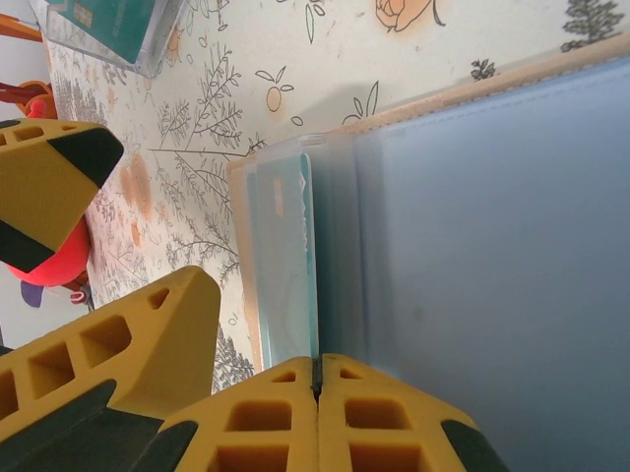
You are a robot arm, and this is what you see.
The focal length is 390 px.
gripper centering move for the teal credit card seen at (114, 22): left by 9.6 centimeters, then up by 8.2 centimeters
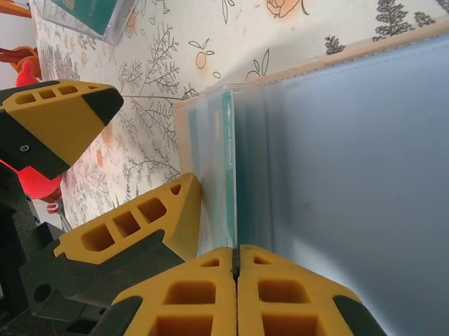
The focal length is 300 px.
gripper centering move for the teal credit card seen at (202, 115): left by 1.6 centimeters, then up by 2.4 centimeters
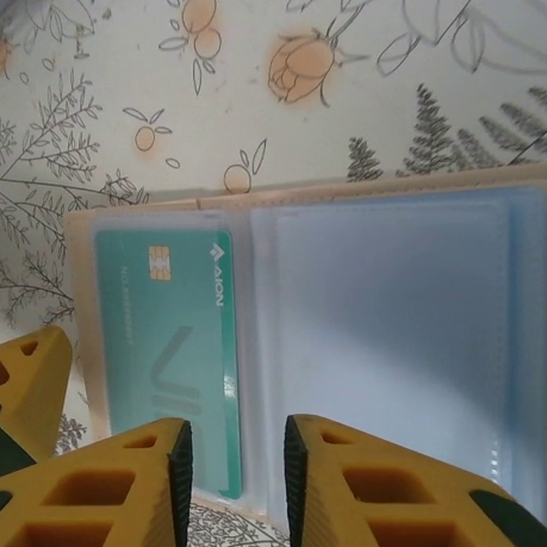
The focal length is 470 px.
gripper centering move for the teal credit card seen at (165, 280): left by 2.3 centimeters, then up by 0.1 centimeters
